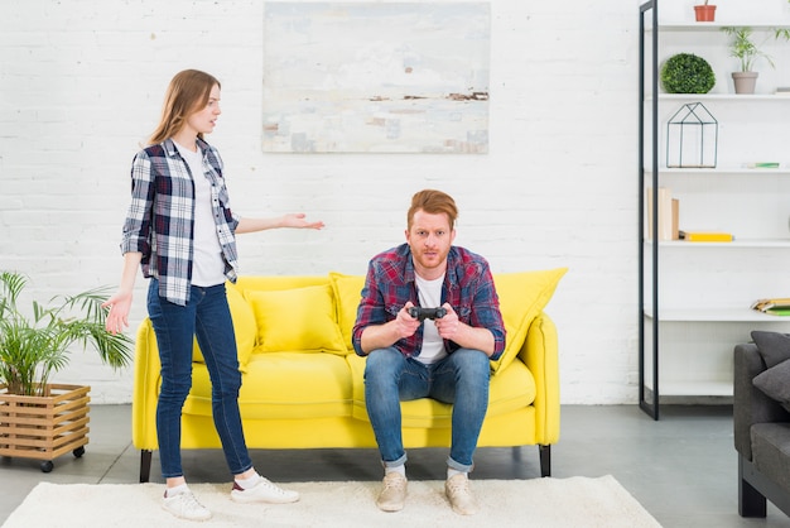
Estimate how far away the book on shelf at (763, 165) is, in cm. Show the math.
Edge pixels: (746, 165), (779, 165)
Real size ≈ 16.1 cm
Apparent size = 779 − 746 = 33 px
Focal length ≈ 930 px
Depth = focal length × real size ÷ apparent size = 930 × 16.1 ÷ 33 = 453.7 cm
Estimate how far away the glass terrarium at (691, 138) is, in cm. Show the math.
Edge pixels: (692, 101), (692, 168)
Real size ≈ 33.7 cm
Apparent size = 168 − 101 = 67 px
Depth = focal length × real size ÷ apparent size = 930 × 33.7 ÷ 67 = 467.8 cm
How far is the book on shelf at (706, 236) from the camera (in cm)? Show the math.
Edge pixels: (678, 236), (734, 238)
Real size ≈ 26.7 cm
Apparent size = √((734 − 678)² + (238 − 236)²) = 56 px
Depth = focal length × real size ÷ apparent size = 930 × 26.7 ÷ 56 = 443.4 cm
